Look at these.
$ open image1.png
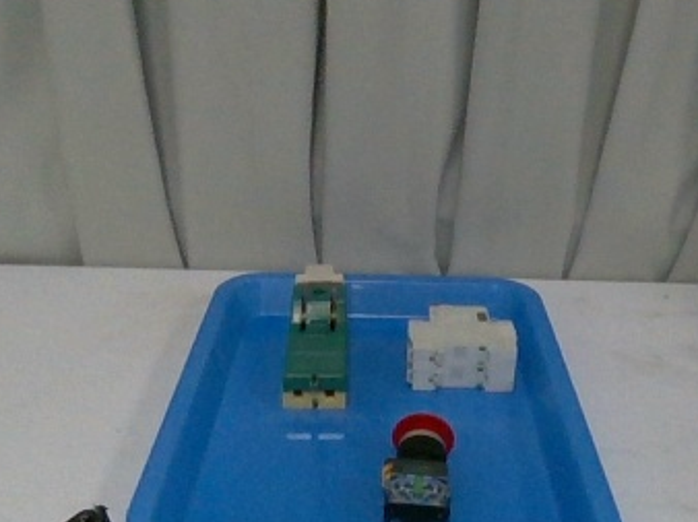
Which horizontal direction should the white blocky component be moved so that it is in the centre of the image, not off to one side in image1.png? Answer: left
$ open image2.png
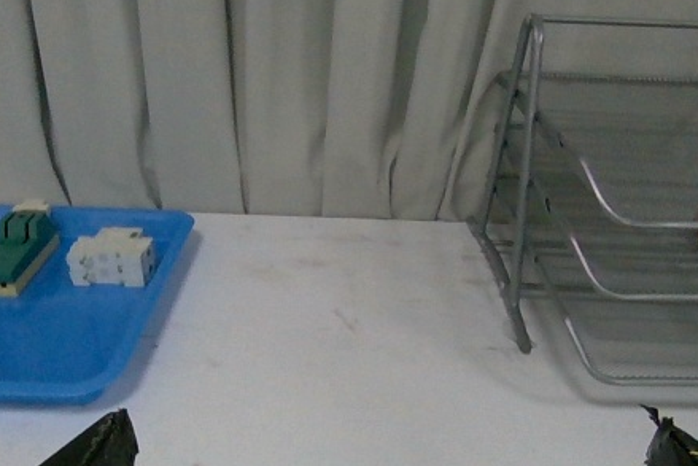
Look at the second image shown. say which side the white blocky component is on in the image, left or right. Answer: left
